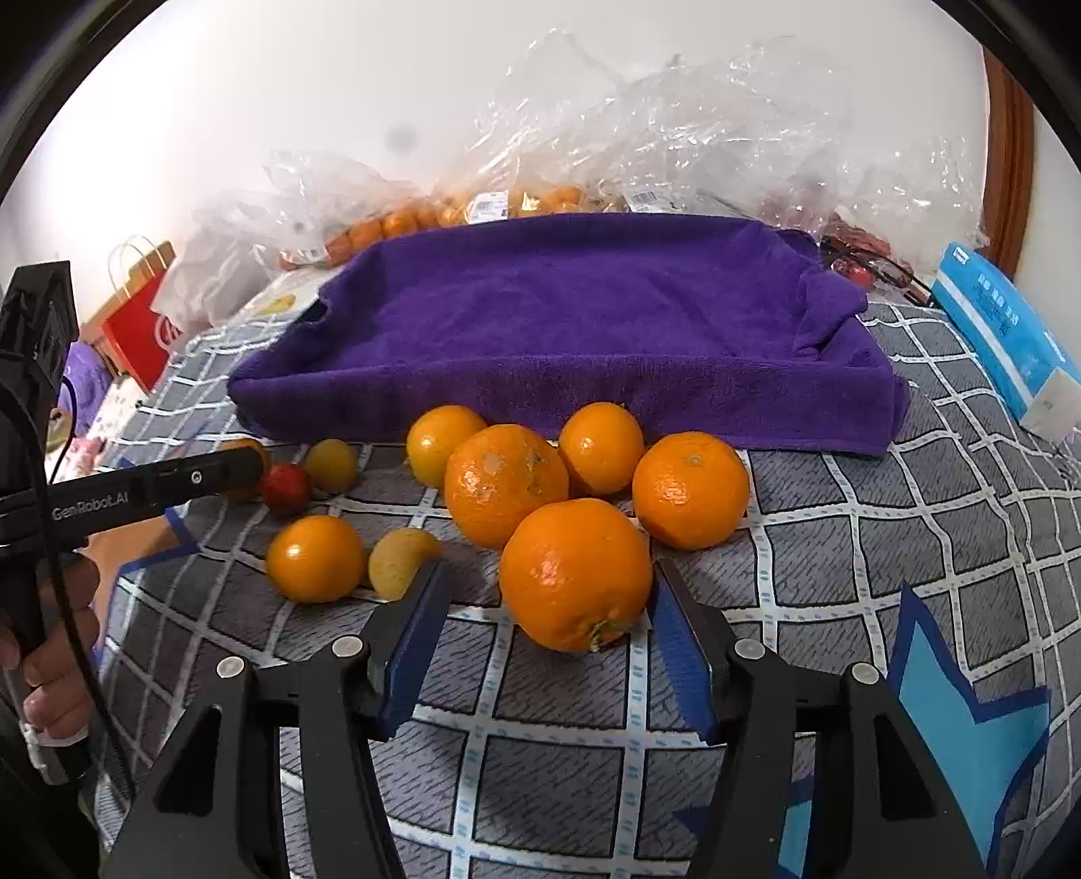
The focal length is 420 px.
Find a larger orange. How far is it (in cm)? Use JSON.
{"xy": [575, 575], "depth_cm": 9.3}
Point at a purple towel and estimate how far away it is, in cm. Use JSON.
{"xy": [715, 324], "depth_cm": 21.3}
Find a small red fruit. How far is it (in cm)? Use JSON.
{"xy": [287, 489], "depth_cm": 15.5}
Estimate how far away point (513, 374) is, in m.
0.155
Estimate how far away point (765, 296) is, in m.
0.229
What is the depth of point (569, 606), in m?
0.091
